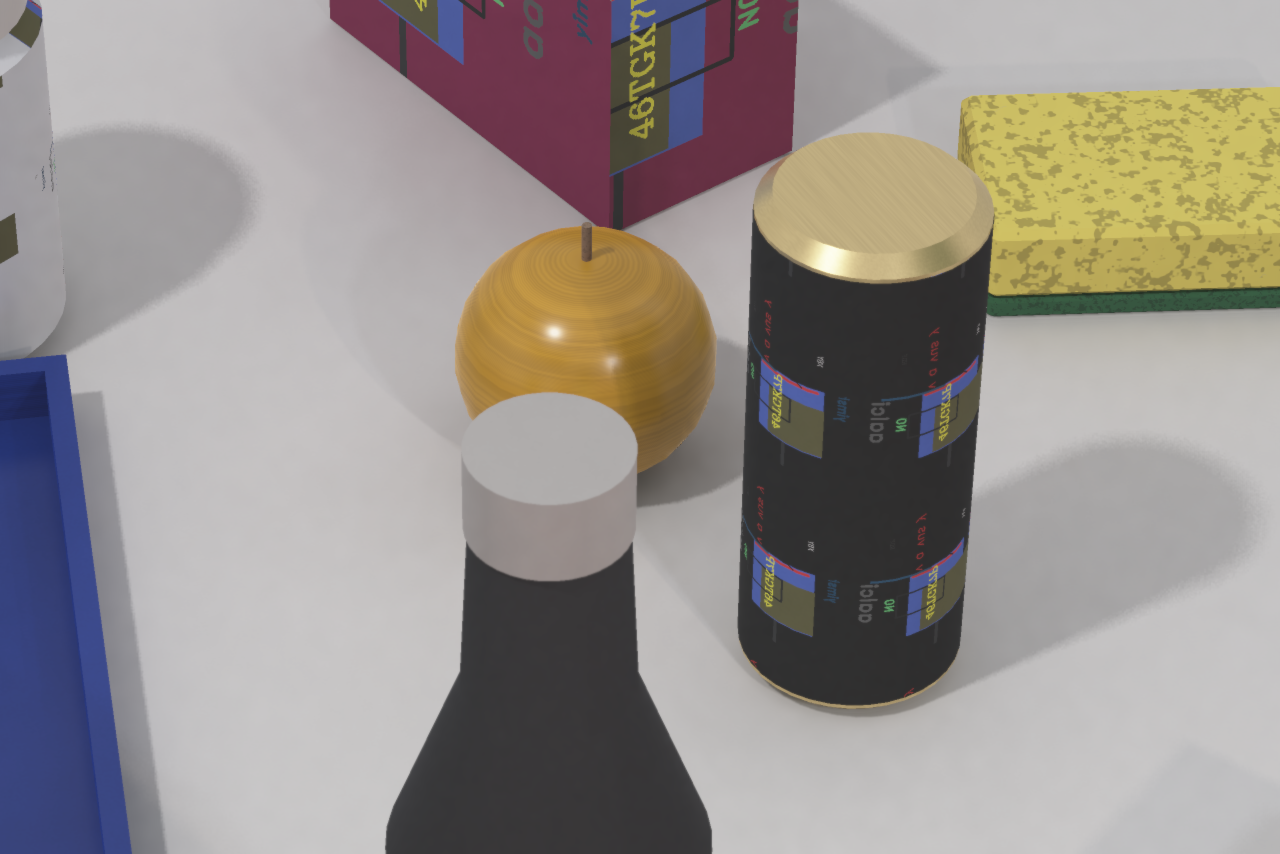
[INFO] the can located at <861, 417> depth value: 0.988 m
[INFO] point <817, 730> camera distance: 1.043 m
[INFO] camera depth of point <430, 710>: 1.047 m
